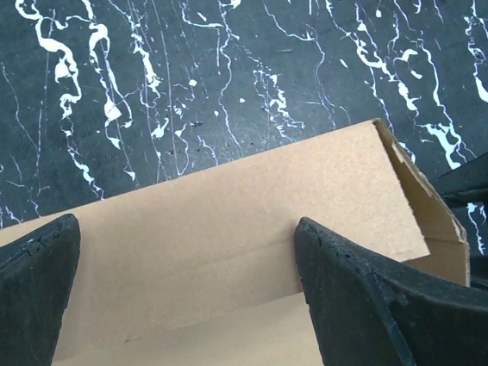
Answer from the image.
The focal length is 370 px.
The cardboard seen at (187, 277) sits 25 millimeters from the gripper's fingertips.
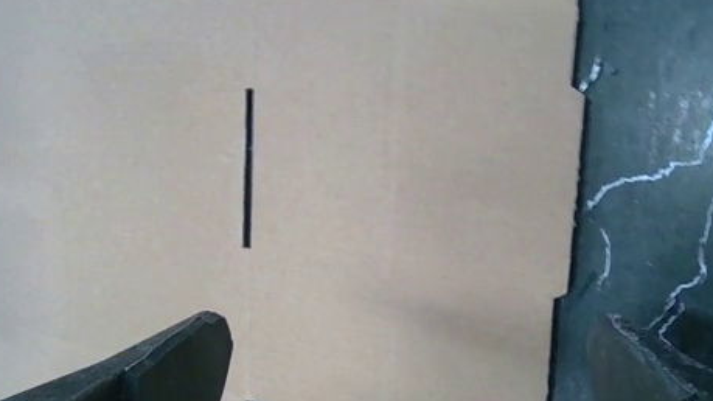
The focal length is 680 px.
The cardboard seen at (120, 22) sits 220 millimeters from the gripper's fingertips.
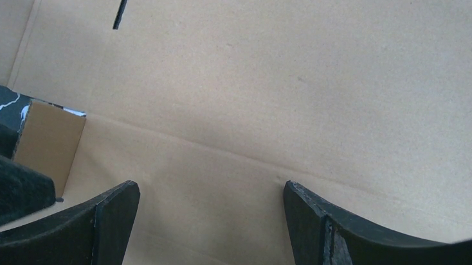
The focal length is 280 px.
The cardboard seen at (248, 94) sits 60 millimeters from the gripper's fingertips.
